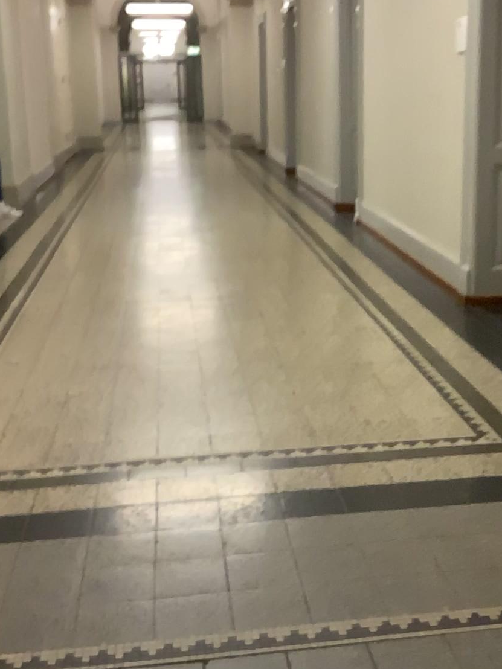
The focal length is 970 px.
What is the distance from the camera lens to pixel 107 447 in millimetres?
3684

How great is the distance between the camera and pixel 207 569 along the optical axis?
110 inches

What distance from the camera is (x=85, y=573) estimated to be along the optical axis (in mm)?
2784

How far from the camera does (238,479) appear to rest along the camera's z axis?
133 inches

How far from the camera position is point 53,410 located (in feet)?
13.3

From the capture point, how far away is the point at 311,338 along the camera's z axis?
4.93 m

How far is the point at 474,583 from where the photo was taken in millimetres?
2656

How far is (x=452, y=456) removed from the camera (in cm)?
350

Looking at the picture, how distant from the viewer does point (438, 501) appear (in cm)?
316
